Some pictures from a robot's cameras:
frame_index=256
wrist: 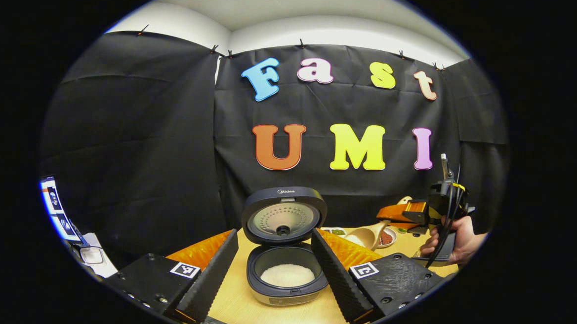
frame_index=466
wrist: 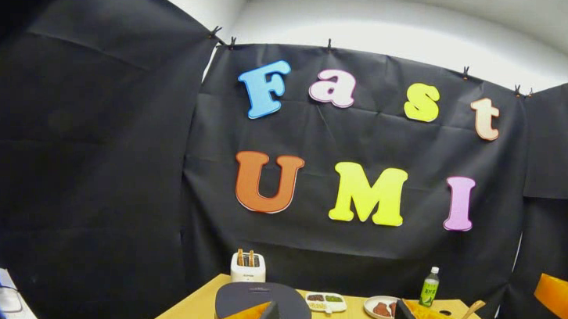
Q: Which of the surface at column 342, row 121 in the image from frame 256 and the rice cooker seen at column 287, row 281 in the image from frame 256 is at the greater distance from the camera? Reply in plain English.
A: That would be the surface at column 342, row 121 in the image from frame 256.
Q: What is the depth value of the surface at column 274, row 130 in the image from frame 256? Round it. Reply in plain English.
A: Looks like 91 centimetres.
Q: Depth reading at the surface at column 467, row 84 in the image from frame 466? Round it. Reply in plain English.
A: Its depth is about 100 centimetres.
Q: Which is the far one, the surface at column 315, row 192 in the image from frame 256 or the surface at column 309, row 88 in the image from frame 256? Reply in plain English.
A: The surface at column 309, row 88 in the image from frame 256 sits farther back.
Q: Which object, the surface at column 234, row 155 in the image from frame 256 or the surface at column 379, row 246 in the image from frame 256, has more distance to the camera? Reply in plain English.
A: The surface at column 234, row 155 in the image from frame 256 is further away.
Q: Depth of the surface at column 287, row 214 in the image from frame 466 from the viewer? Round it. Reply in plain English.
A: I'd say 108 centimetres.
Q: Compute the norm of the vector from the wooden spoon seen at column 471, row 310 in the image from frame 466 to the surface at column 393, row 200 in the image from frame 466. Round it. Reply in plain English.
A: That's roughly 67 centimetres.
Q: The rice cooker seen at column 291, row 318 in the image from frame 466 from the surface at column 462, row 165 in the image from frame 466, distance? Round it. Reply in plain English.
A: I get 103 centimetres.
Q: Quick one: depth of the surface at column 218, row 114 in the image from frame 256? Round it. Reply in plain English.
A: Close to 92 centimetres.
